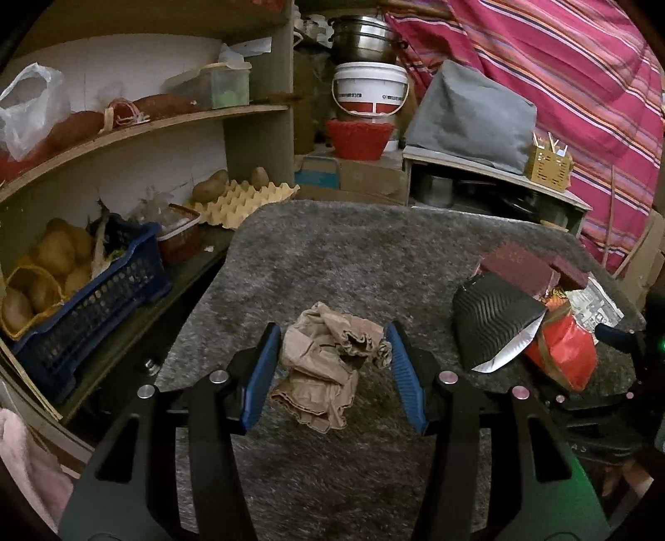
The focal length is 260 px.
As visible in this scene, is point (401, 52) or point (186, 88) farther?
point (401, 52)

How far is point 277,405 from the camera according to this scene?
0.169 m

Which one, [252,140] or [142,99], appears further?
[252,140]

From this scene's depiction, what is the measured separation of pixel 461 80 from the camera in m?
0.654

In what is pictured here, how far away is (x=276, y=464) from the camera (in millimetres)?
130

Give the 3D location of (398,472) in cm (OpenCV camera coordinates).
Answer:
(4.4, 13.8, 12.5)

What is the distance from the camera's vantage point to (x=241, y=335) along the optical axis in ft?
0.742

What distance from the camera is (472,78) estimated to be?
0.636 meters

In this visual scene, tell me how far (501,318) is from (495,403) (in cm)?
13.8

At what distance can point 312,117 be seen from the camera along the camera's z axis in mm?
854

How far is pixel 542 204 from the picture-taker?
76.2cm

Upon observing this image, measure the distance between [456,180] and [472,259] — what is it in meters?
0.660

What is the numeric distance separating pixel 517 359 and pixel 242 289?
1.004ft

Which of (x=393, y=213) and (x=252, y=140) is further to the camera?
(x=252, y=140)

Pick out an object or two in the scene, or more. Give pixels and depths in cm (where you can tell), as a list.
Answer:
- grey cushion [470,121]: 70.3 cm
- crumpled brown paper [328,366]: 10.6 cm
- grey shaggy rug [333,258]: 33.4 cm
- white bucket [370,90]: 79.3 cm
- egg tray [245,200]: 68.5 cm
- striped pink cloth [582,83]

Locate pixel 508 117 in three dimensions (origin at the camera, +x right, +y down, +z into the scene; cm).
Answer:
(61.0, -51.3, 62.3)

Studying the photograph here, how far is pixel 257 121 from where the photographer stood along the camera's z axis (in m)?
0.702

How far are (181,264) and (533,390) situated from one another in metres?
0.606
